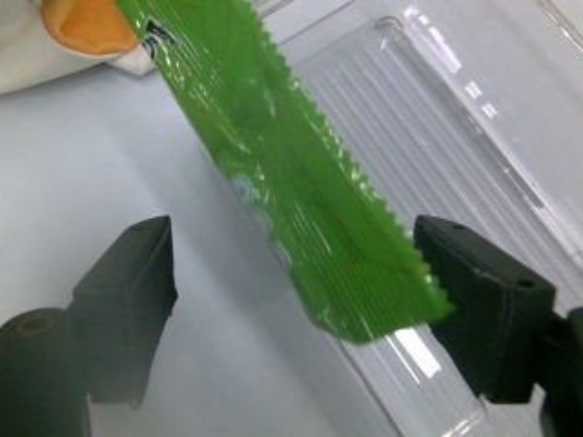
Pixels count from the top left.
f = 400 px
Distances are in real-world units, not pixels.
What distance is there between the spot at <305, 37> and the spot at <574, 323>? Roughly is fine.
Best guess: 23cm.
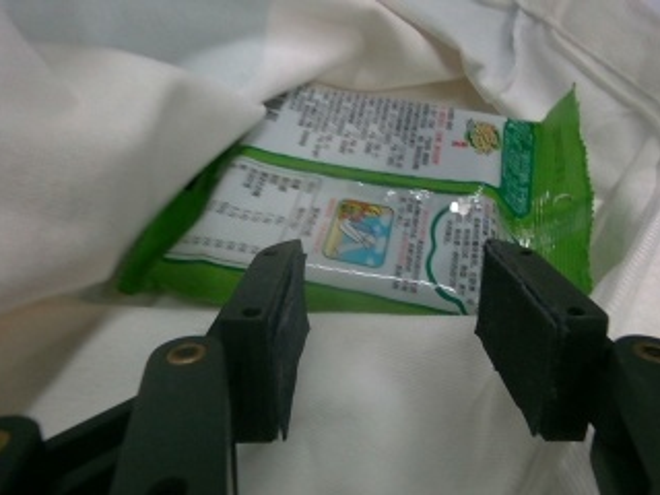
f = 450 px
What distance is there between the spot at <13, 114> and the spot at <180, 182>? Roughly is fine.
Best guess: 6cm.
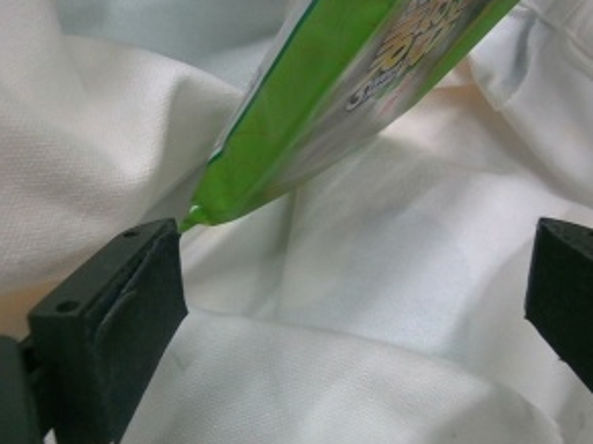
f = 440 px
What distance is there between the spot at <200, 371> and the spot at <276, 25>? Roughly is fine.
Best guess: 14cm.
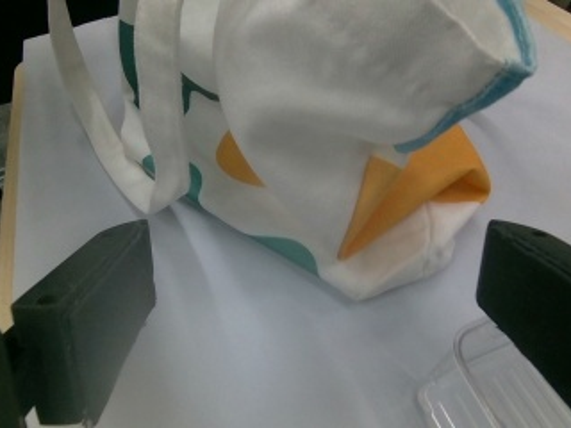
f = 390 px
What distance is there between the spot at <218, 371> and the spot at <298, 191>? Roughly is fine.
Best guess: 11cm.
